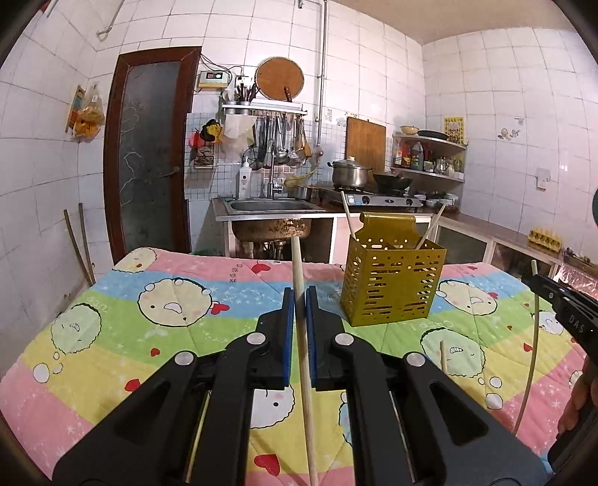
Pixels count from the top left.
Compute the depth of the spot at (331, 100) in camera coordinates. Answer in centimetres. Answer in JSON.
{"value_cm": 160.0}
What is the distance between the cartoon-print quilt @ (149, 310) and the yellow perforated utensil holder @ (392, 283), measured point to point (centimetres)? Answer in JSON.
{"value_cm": 38.8}
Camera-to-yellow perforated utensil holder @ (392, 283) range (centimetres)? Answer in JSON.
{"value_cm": 32.4}
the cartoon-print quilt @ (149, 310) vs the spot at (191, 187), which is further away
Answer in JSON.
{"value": "spot at (191, 187)"}
